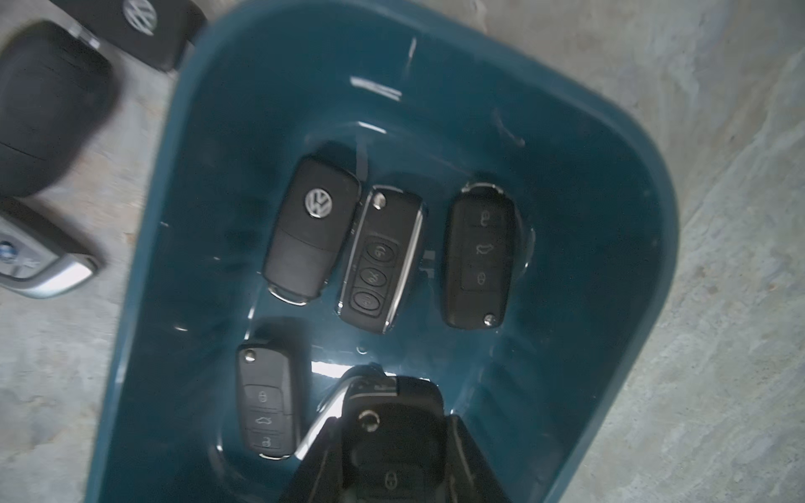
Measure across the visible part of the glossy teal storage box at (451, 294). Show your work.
Real span ≈ 17.1 cm
Endpoints: (141, 229), (646, 336)
Span in pixels = √((646 - 141)² + (336 - 229)²) = 516 px
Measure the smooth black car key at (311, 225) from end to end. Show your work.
Real span ≈ 7.0 cm
Endpoints: (283, 300), (334, 167)
Span in pixels = √((334 - 283)² + (300 - 167)²) = 142 px
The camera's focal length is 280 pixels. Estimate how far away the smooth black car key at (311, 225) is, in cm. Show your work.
Distance from the camera = focal length · real span / span in pixels = 280 · 7.0 / 142 = 13.8 cm
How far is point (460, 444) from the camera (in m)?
0.078
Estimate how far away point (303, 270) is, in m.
0.140
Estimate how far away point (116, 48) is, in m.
0.142
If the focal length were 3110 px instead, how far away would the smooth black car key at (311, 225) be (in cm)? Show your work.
Distance from the camera = focal length · real span / span in pixels = 3110 · 7.0 / 142 = 153.3 cm
